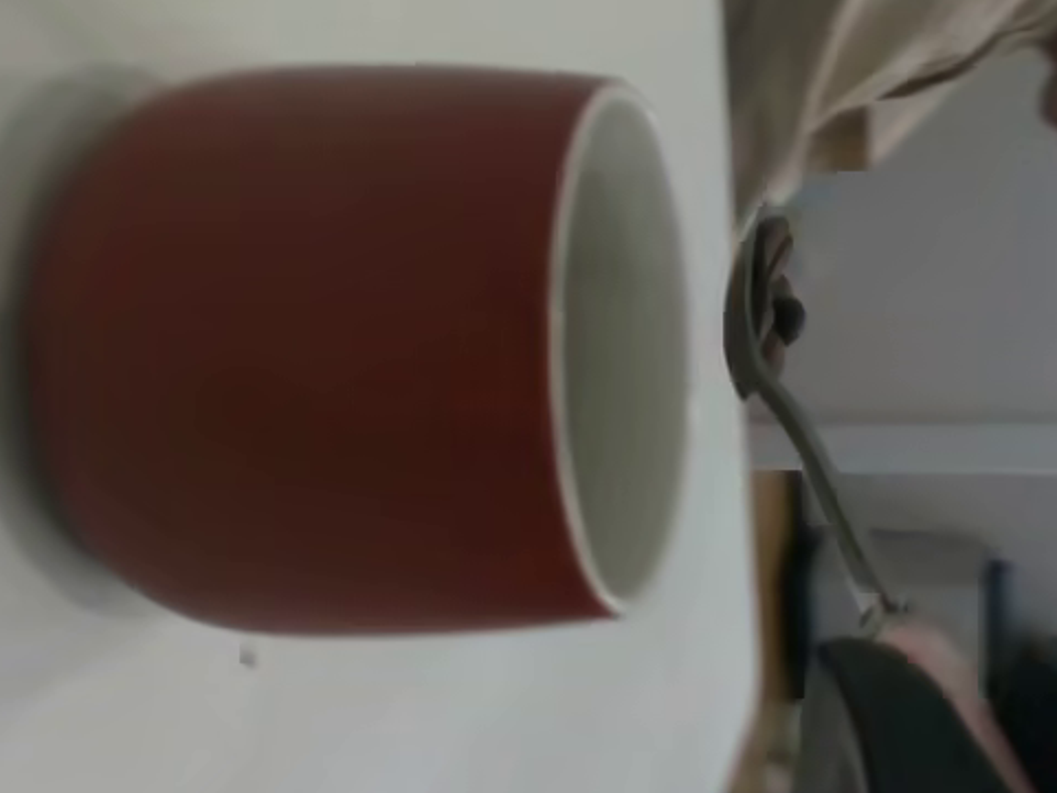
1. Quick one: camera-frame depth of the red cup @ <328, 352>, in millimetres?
around 187 millimetres
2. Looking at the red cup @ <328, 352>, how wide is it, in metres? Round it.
around 0.12 metres
